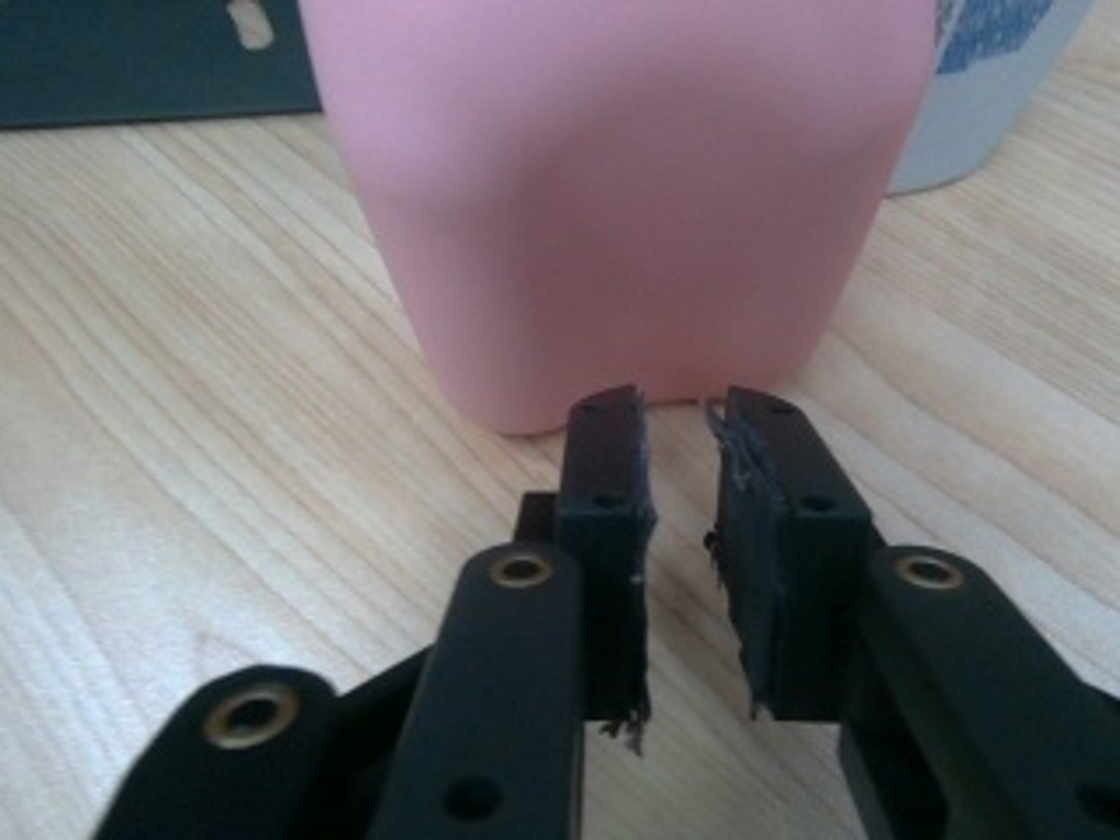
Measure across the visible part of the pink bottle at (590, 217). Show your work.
Real size ≈ 6.4 cm
Endpoints: (369, 217), (873, 217)
Apparent size = 873 − 369 = 504 px
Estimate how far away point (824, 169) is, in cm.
8.8
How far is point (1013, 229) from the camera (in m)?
0.153
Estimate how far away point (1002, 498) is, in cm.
12.6
